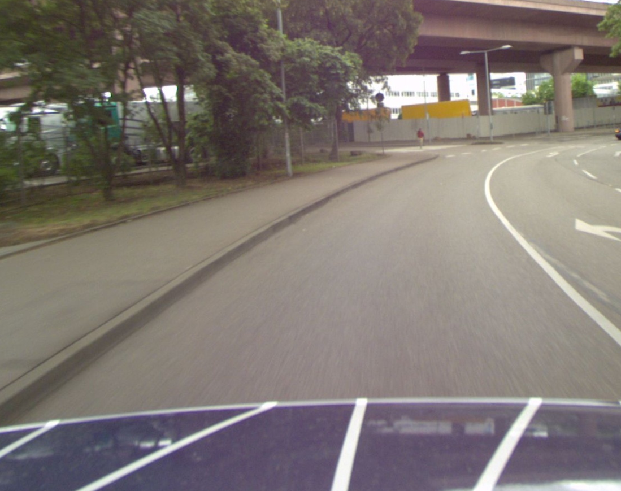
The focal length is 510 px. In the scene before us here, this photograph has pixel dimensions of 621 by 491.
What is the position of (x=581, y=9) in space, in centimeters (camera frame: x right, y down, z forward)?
(2830, -2416, 4751)

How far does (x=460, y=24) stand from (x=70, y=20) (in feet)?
141

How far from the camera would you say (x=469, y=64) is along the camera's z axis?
69.0m

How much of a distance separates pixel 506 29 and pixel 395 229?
49755 mm

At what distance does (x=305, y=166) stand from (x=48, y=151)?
10.6 m

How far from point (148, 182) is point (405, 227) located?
12.8 m

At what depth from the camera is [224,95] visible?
1469cm

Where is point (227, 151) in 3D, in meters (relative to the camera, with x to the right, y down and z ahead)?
(-2.97, -3.45, 19.02)

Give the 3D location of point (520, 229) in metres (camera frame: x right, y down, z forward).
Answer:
(3.58, -0.25, 8.50)

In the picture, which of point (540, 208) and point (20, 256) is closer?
point (20, 256)

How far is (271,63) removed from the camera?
14451 mm

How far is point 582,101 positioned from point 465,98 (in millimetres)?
26312

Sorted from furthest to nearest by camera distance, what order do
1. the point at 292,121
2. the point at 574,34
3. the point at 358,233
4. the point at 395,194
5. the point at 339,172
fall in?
the point at 574,34, the point at 339,172, the point at 292,121, the point at 395,194, the point at 358,233

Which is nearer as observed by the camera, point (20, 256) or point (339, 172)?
point (20, 256)

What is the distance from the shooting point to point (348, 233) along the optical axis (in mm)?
8970

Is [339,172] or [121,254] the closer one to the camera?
[121,254]

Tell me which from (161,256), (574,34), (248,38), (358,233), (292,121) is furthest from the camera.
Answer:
(574,34)

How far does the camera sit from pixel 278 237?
29.3ft

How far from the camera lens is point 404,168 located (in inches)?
855

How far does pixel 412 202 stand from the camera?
12.1m

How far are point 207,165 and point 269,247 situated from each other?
1366 cm

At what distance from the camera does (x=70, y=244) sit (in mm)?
8526

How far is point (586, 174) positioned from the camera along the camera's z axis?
1666 centimetres
